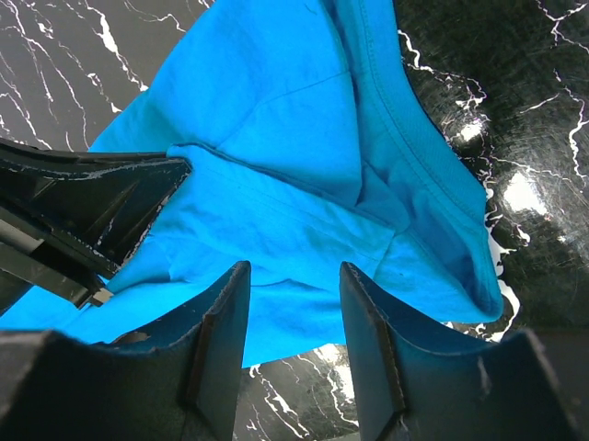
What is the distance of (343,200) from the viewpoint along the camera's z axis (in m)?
0.205

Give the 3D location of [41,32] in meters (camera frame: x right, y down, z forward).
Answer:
(-0.222, -0.167, 0.309)

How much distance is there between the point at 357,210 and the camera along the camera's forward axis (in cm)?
19.4

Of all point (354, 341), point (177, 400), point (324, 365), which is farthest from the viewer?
point (324, 365)

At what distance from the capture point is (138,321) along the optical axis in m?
0.339

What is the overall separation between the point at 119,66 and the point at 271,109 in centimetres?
15.3

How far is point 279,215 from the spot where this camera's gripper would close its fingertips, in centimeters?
7.9

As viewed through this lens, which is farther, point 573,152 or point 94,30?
point 94,30

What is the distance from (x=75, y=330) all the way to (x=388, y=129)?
1.325 feet

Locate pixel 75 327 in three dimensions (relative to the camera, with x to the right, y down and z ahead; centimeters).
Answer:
(-24.8, 11.5, 39.8)

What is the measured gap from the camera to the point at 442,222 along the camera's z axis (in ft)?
0.612

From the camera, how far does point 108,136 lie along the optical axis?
27.6 cm

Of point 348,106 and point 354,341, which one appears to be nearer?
point 354,341

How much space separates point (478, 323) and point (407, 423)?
0.526 ft

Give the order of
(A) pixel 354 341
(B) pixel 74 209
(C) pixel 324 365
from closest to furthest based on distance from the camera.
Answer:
(A) pixel 354 341 < (B) pixel 74 209 < (C) pixel 324 365

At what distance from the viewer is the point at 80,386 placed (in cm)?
4.0

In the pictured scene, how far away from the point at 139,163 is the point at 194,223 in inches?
2.50

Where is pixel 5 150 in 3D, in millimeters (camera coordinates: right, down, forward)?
(-134, -34, 163)

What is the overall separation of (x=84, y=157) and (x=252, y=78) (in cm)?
10.5

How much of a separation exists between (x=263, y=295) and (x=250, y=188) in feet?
0.255

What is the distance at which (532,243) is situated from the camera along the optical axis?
18.0 centimetres

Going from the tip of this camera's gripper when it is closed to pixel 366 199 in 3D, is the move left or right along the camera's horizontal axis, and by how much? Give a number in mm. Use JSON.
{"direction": "right", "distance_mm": 40}

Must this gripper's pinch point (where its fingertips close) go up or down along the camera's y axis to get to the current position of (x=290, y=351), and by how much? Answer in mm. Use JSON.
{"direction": "down", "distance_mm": 73}

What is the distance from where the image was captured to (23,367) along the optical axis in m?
0.032

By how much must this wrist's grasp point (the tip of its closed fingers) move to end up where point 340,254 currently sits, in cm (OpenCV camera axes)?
(2.5, -0.3, 4.9)

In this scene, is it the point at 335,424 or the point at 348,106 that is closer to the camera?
the point at 348,106

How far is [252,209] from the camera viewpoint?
0.235 meters
